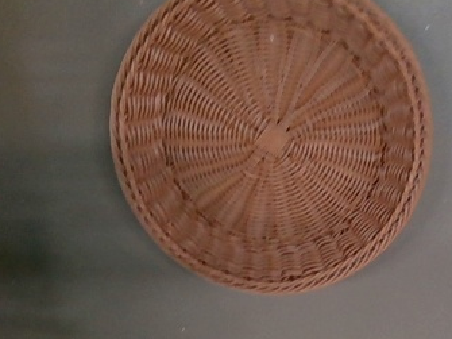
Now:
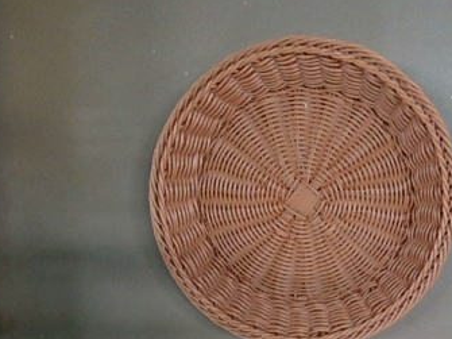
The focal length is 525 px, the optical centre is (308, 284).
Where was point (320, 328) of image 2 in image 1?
[292, 272]
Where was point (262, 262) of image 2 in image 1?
[232, 206]
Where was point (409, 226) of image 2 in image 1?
[381, 166]
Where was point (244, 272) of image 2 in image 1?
[215, 215]
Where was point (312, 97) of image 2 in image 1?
[278, 30]
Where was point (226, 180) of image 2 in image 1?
[190, 120]
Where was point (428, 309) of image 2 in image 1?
[400, 249]
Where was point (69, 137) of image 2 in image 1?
[20, 74]
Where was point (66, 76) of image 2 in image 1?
[9, 5]
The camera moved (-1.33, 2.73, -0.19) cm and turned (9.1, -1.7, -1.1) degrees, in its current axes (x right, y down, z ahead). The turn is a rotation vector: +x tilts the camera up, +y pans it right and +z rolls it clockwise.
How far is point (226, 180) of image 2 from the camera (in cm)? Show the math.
Same point in image 1: (190, 120)
Lens distortion: small
Without the rotation = (190, 120) rotated by (-9.1, 1.7, 1.1) degrees = (212, 207)
Disparity in y = 207 - 180 = 27 px
Pixels from centre = 207 - 284 = -77 px
Depth = (focal length · move down - pixels from centre · move ahead) / disparity = (525 · 2.73 - (-77) · (-0.19)) / 27 = (1433.25 - 14.63) / 27 = 1418.62 / 27 = 52.5 cm
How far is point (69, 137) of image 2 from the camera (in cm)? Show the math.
Same point in image 1: (20, 74)
Lens distortion: small
Without the rotation = (20, 74) rotated by (-9.1, 1.7, 1.1) degrees = (56, 163)
Disparity in y = 163 - 137 = 26 px
Pixels from centre = 163 - 284 = -121 px
Depth = (focal length · move down - pixels from centre · move ahead) / disparity = (525 · 2.73 - (-121) · (-0.19)) / 26 = (1433.25 - 22.99) / 26 = 1410.26 / 26 = 54.2 cm
